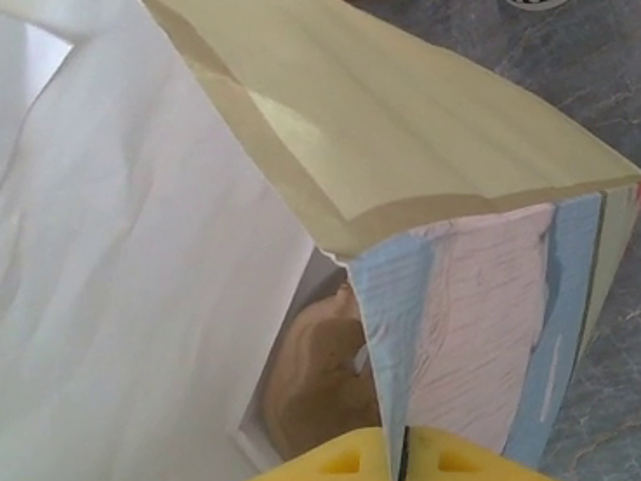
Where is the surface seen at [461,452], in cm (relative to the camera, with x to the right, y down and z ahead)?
(1.7, 2.6, 8.2)

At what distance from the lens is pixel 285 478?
0.079m

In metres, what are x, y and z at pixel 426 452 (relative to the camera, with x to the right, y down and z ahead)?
(0.013, 0.026, 0.083)

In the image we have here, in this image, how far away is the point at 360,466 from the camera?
0.269 feet

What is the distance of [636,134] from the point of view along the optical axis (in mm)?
349

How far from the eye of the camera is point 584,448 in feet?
1.095

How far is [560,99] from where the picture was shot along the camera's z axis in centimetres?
37.2

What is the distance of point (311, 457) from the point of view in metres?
0.083

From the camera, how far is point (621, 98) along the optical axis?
0.356 m

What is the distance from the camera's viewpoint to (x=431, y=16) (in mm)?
420

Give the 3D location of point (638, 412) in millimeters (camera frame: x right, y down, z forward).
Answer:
(158, 86, 325)

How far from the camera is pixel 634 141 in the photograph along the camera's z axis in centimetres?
34.9
